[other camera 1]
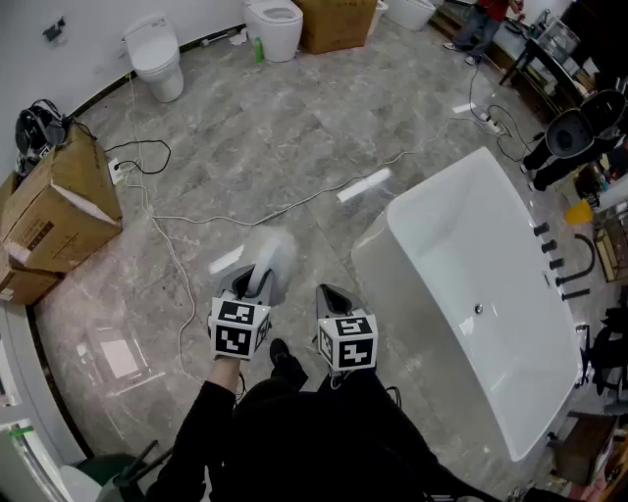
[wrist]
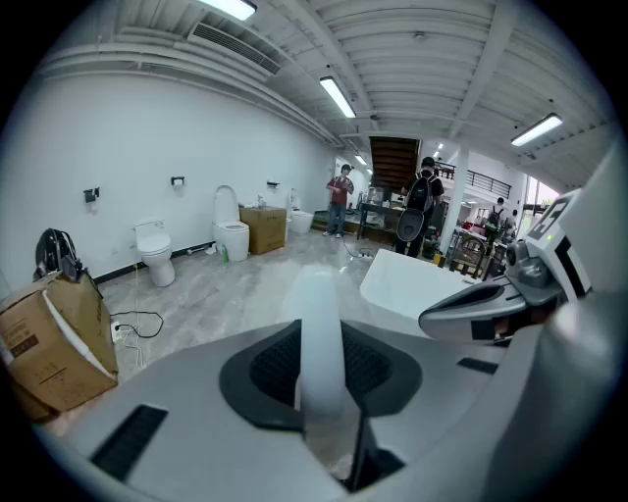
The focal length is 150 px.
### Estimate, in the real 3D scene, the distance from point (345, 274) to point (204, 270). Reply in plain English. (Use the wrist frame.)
My estimate is 168 cm.

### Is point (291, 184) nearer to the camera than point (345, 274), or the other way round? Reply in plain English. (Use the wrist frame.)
Point (345, 274) is closer to the camera.

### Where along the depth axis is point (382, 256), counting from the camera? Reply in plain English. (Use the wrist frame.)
105 cm or so.

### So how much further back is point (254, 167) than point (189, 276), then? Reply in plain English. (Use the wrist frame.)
It's 95 cm deeper.

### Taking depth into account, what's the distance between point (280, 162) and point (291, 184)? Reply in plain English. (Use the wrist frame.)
~56 cm

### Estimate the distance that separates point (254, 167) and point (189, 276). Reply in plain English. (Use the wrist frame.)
About 199 cm.

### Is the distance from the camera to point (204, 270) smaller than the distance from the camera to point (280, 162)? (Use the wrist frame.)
Yes

